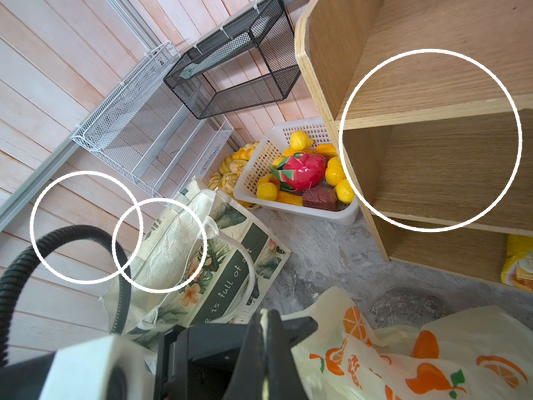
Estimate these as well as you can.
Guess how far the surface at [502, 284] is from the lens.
317 mm

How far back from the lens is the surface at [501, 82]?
142 mm

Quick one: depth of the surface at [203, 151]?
735 mm

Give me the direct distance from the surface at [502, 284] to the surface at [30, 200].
918 mm

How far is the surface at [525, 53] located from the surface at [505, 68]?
12 mm

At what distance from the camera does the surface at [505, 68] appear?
146 mm

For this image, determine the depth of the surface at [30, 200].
521 mm

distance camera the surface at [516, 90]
136 mm

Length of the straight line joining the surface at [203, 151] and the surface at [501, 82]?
698 mm

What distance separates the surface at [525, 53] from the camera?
144 mm

